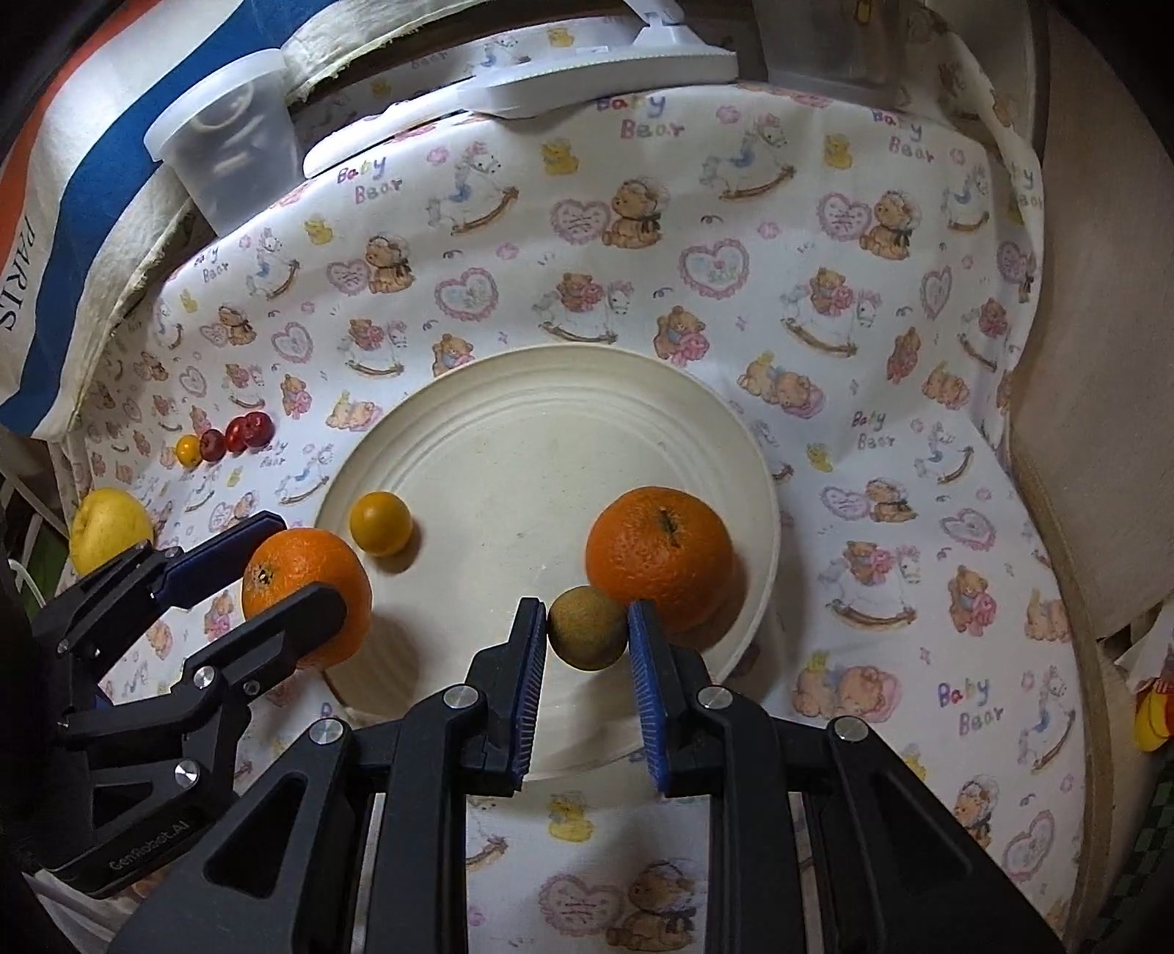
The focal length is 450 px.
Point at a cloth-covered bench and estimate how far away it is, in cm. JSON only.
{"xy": [844, 309], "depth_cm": 18.8}
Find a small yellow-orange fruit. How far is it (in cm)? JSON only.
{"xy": [380, 522], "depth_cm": 17.7}
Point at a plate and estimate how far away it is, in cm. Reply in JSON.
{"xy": [558, 382], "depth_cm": 22.5}
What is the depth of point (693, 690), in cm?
8.3
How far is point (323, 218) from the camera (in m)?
0.175
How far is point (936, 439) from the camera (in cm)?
21.6
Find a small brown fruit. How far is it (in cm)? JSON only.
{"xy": [588, 628], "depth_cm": 11.9}
